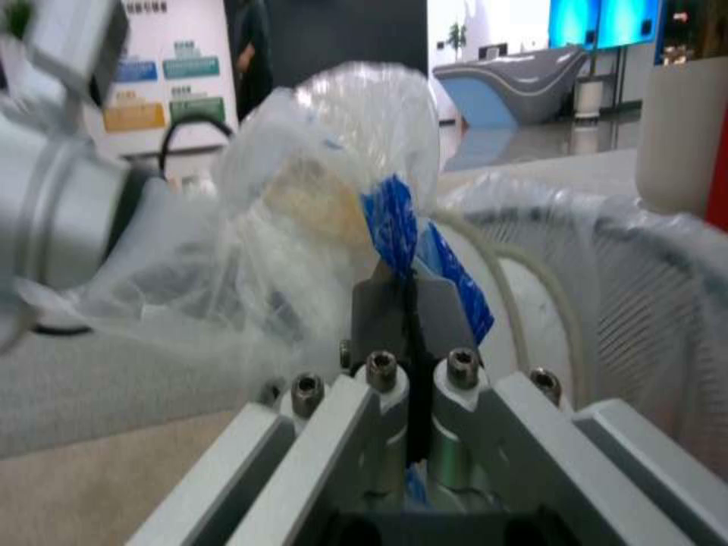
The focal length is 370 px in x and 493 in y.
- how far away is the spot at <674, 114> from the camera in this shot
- 117.0 centimetres
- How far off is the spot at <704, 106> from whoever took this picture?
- 109.6 centimetres
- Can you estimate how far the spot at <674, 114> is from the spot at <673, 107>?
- 1.7 centimetres
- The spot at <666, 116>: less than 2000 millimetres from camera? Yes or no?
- yes
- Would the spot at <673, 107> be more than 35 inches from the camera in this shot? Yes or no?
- yes
